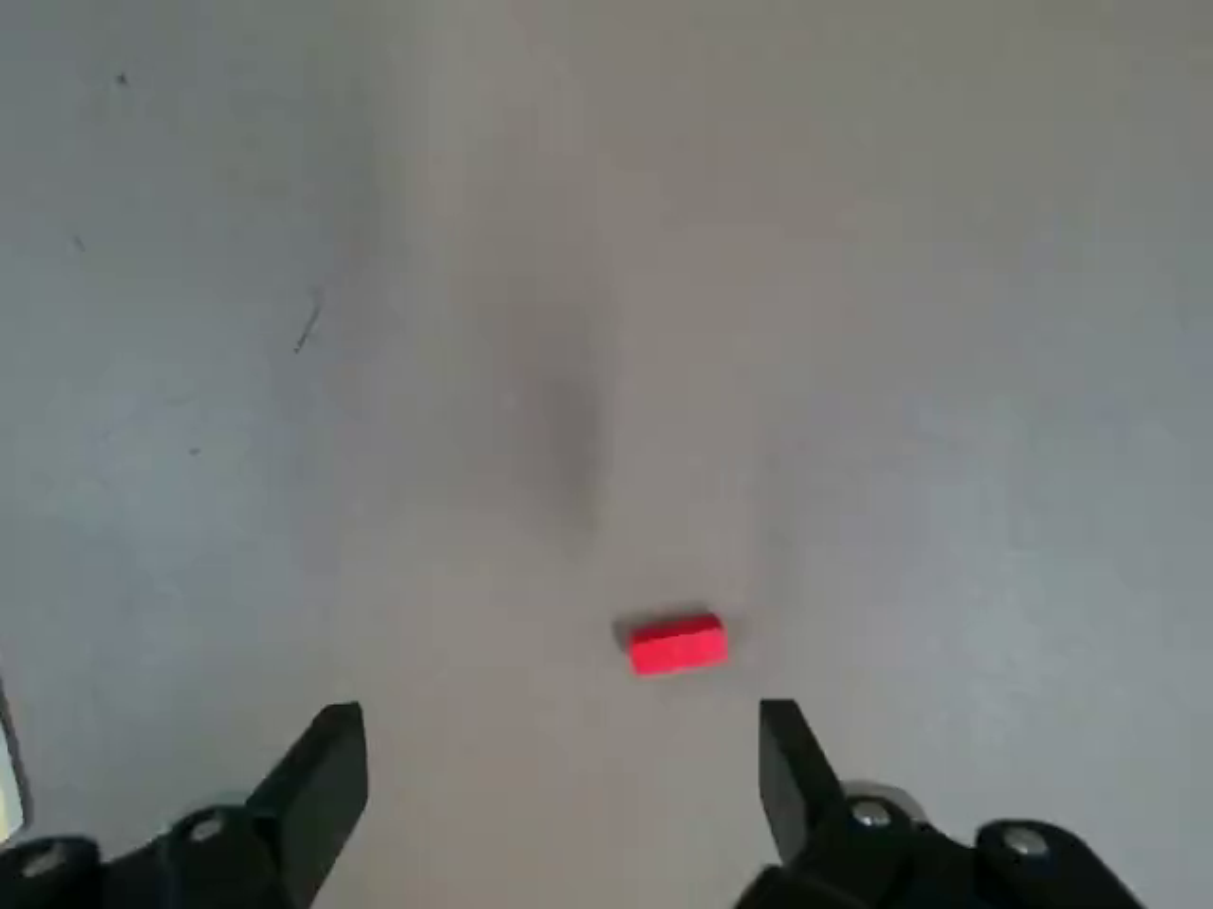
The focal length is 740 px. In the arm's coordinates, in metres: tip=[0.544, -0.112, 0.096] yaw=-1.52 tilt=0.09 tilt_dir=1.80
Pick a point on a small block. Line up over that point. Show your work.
Small block: pixel (681, 644)
Spot straight below the gripper: (610, 582)
Gap right in the picture: about 0.024 m
Gap up in the picture: about -0.018 m
Picture right, in the arm's axes = (cos(yaw), sin(yaw)) = (cos(-1.52), sin(-1.52)) = (0.051, -0.999)
Picture up, in the arm's axes = (-sin(yaw), cos(yaw)) = (0.999, 0.051)
Move = gap right * picture right + gap up * picture up = 0.024 * (0.051, -0.999) + (-0.018) * (0.999, 0.051) = (-0.017, -0.025) m
Goal = tip + move = (0.544, -0.112) + (-0.017, -0.025) = (0.527, -0.137) m
Distance to move = sqrt((-0.017)^2 + (-0.025)^2) = 0.030 m
Lined up already (within 0.02 m)? 0.030 >= 0.02, so no
